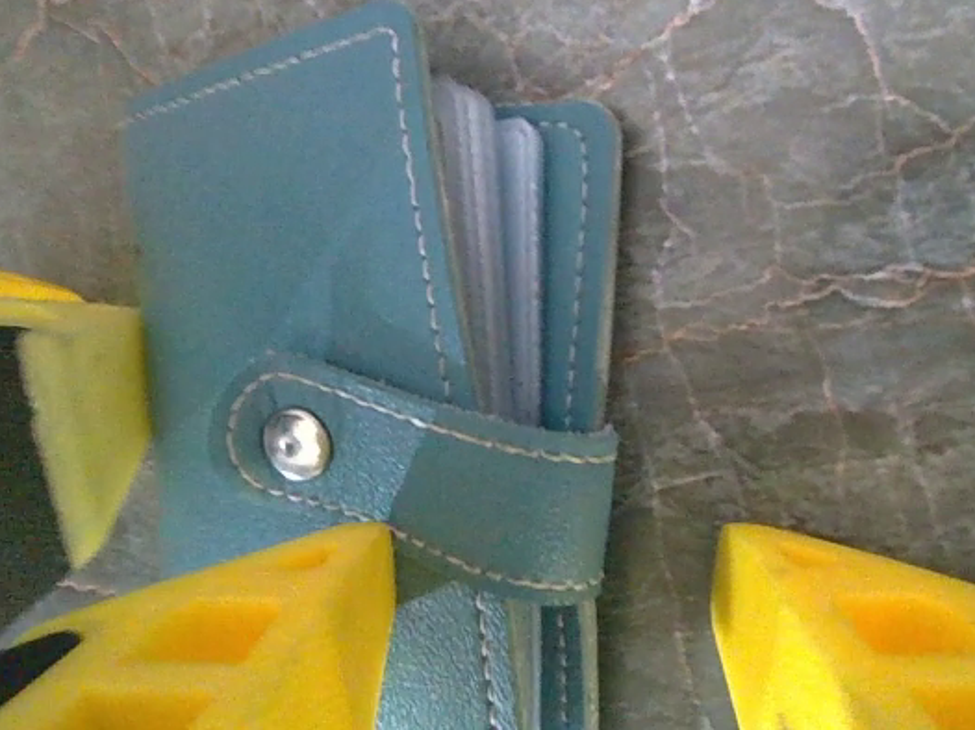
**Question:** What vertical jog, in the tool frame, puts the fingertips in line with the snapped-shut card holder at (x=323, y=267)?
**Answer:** Up by 1.3 inches.

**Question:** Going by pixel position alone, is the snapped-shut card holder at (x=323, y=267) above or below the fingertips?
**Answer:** Above.

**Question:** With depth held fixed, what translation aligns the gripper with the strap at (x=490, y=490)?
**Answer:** Left by 0.3 inches; up by 0.6 inches.

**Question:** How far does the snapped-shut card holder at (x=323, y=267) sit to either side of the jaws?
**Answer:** Left by 1.2 inches.

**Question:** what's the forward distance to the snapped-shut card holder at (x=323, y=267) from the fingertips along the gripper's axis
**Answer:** About 0.7 inches.

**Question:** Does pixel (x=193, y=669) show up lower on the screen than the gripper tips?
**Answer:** Yes.

